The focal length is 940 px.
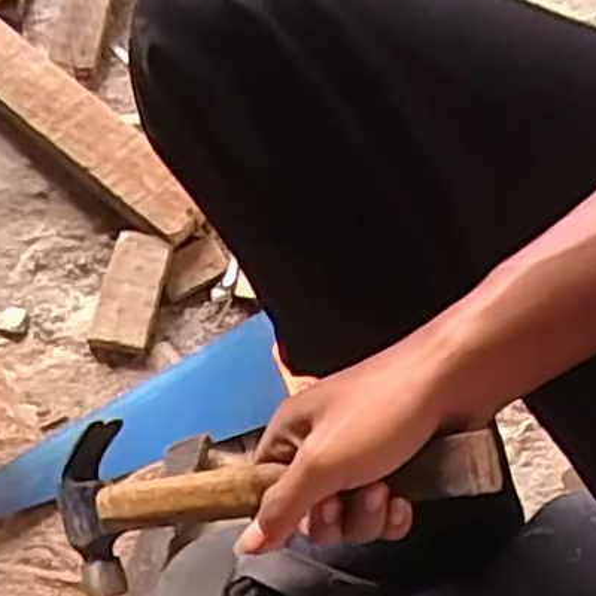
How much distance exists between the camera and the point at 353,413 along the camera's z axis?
40.8 centimetres

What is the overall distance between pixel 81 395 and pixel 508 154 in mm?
428

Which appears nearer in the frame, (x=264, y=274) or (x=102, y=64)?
(x=264, y=274)

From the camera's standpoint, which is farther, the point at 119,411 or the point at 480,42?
the point at 119,411

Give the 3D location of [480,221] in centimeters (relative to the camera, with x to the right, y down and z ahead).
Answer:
(11.0, -4.6, 56.9)

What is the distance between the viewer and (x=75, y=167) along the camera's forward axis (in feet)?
2.921

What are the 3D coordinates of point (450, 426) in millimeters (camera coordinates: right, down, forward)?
(69, 58, 419)

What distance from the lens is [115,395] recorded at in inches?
31.38

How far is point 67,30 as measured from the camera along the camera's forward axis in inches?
38.33

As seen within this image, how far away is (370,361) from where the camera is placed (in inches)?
17.01

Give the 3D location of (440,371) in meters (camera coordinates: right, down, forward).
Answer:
(0.062, 0.032, 0.409)

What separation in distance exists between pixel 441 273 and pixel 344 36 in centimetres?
16.5

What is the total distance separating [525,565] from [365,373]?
0.963 ft

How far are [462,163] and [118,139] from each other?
43.4 cm

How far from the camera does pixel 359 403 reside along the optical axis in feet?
1.346

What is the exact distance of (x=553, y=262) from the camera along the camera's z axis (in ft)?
1.382

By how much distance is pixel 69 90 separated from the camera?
902mm

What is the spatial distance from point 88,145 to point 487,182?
1.477 feet

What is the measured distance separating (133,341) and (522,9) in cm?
43.9

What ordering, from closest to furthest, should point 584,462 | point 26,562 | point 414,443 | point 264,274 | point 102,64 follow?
point 414,443
point 584,462
point 264,274
point 26,562
point 102,64

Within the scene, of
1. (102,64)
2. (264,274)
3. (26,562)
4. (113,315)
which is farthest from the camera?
(102,64)

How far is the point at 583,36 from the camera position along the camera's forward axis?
525 millimetres

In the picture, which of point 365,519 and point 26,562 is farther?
point 26,562
